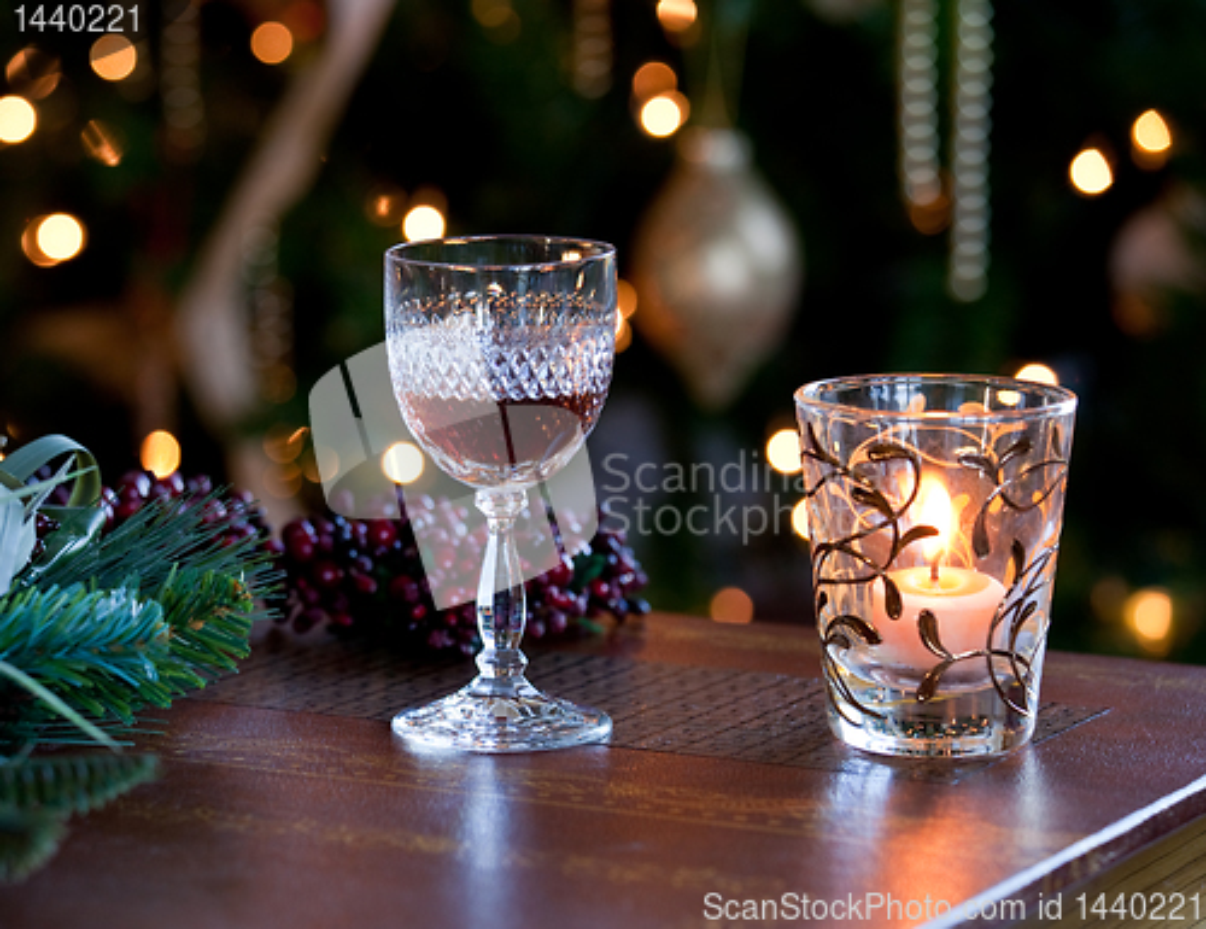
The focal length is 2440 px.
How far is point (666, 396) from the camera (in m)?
1.304
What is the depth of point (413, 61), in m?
1.239
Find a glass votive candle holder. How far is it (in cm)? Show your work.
Location: (932, 553)
Endpoints: (932, 751), (937, 375)
Apparent size = sqrt((937 - 932)^2 + (751 - 375)^2) = 376 px
True size: about 9.6 cm
Distance = focal length * true size / apparent size = 2440 * 9.6 / 376 = 62.3 cm
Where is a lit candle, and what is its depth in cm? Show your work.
Location: (934, 594)
Endpoints: (922, 674), (944, 486)
Apparent size = sqrt((944 - 922)^2 + (674 - 486)^2) = 189 px
True size: about 4.8 cm
Distance = focal length * true size / apparent size = 2440 * 4.8 / 189 = 62.0 cm
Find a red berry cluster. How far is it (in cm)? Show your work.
Location: (401, 585)
Endpoints: (285, 570), (647, 604)
Apparent size = sqrt((647 - 285)^2 + (604 - 570)^2) = 364 px
True size: about 10.9 cm
Distance = focal length * true size / apparent size = 2440 * 10.9 / 364 = 73.1 cm
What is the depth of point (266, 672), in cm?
70.3
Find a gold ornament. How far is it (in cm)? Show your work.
Location: (715, 266)
Endpoints: (715, 129), (715, 409)
Apparent size = 409 - 129 = 280 px
True size: about 12.6 cm
Distance = focal length * true size / apparent size = 2440 * 12.6 / 280 = 109.8 cm
